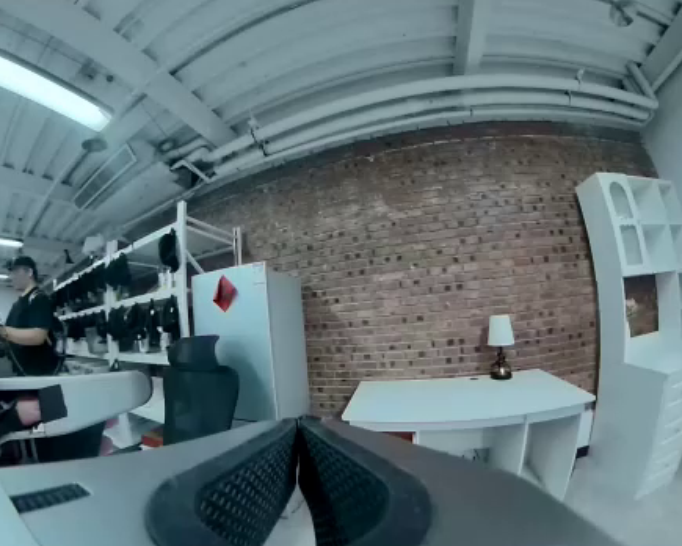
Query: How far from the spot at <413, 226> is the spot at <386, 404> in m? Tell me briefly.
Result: Approximately 1.15m.
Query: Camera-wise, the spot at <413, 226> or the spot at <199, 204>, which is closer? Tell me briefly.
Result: The spot at <413, 226>, I think.
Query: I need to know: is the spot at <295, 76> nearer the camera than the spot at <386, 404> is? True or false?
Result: False.
